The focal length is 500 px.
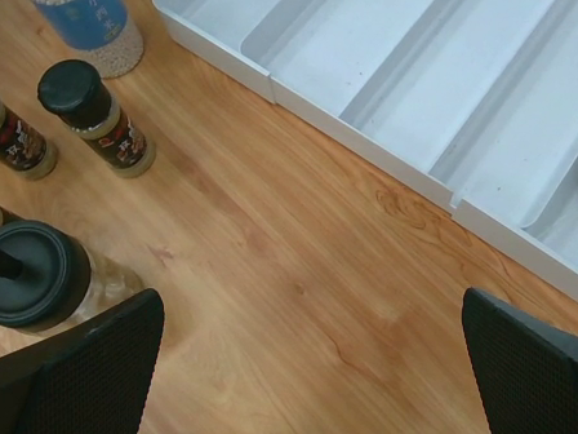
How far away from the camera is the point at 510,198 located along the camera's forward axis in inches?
14.75

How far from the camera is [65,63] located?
336 millimetres

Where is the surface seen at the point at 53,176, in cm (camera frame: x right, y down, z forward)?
(-19.8, -3.4, 43.1)

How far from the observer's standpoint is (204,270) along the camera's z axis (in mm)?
388

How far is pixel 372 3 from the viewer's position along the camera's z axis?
44.9cm

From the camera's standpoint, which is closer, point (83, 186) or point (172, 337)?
point (172, 337)

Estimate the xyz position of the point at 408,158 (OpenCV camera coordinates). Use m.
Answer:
(0.095, -0.047, 0.395)

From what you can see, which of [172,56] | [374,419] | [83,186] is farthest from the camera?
[172,56]

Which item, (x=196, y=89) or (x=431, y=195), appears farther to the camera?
(x=196, y=89)

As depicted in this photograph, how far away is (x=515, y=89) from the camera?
40.5cm

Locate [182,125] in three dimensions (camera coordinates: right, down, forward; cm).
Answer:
(-9.0, -7.7, 43.4)

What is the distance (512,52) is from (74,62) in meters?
0.342

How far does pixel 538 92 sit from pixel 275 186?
9.04 inches

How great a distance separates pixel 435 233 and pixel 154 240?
220mm

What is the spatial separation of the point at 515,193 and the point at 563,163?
0.154 ft

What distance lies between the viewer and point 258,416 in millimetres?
347

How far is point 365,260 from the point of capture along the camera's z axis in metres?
0.376

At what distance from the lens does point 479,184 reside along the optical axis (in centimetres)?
38.1

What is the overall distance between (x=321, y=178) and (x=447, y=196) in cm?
10.0

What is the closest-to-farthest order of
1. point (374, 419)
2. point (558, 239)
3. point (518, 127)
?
point (374, 419), point (558, 239), point (518, 127)

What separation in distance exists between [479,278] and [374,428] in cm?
13.2

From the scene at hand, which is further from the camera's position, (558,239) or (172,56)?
(172,56)

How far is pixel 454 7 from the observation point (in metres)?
0.438
